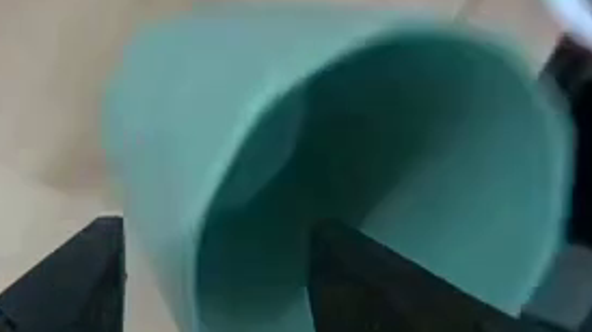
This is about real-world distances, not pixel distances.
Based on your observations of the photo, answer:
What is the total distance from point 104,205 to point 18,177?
0.03m

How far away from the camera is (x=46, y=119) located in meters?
0.20

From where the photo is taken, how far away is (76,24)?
193 millimetres

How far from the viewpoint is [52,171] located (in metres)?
0.20

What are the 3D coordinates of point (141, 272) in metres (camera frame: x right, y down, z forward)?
(-0.053, 0.036, 0.234)

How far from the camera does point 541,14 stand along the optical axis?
0.28 meters

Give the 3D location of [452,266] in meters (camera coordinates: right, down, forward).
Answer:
(0.033, 0.022, 0.164)

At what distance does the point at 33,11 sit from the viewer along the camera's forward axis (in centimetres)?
18.6

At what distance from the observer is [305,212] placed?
0.641 feet

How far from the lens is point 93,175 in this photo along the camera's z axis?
0.21 m

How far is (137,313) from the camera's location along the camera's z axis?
23.9 cm

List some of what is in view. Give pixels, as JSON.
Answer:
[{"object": "green mug", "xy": [333, 201]}]
